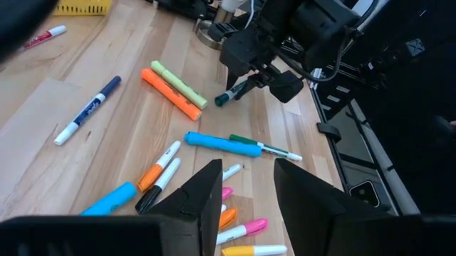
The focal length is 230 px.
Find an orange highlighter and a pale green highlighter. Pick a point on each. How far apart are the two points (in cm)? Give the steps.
Orange highlighter: at (149, 75), depth: about 37.4 cm
Pale green highlighter: at (195, 98), depth: about 38.0 cm
Offset across the image: about 8.2 cm
Depth offset = 38.0 - 37.4 = 0.6 cm
Straight-line distance = sqrt(offset across the image^2 + depth offset^2) = sqrt(8.2^2 + 0.6^2) = 8.2 cm
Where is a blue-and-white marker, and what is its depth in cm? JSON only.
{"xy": [92, 106], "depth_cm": 30.6}
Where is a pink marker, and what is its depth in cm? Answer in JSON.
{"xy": [254, 227], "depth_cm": 28.8}
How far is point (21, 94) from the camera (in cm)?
28.4
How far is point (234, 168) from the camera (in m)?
0.334
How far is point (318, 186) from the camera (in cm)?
7.6
